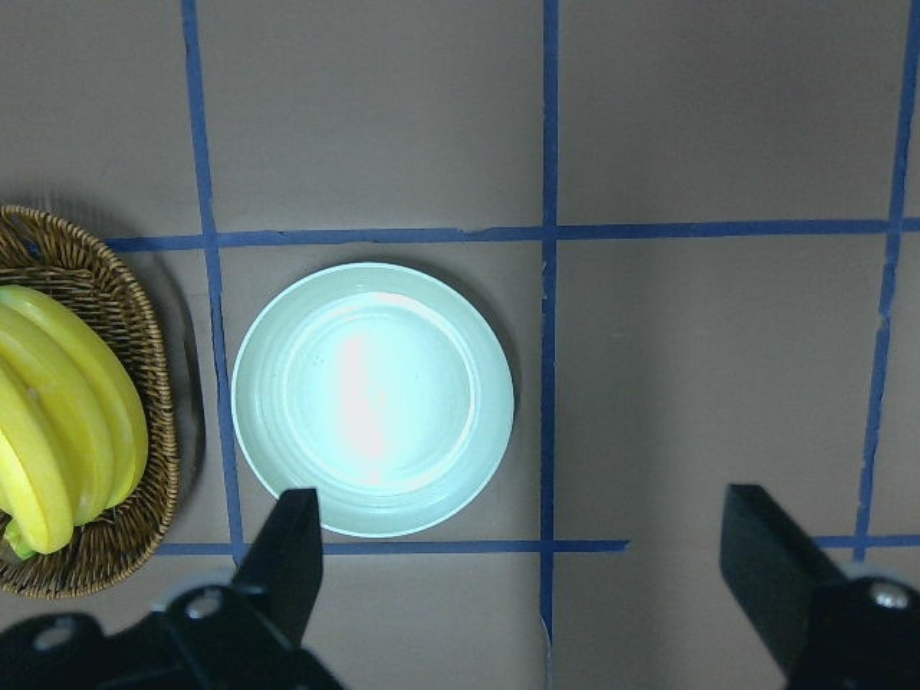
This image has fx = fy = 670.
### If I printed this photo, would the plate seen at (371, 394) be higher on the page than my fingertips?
Yes.

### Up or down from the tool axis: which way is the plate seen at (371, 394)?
You'd move down.

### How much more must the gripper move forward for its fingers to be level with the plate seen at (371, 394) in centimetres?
Close to 31.7 centimeters.

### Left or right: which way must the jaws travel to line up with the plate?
Left!

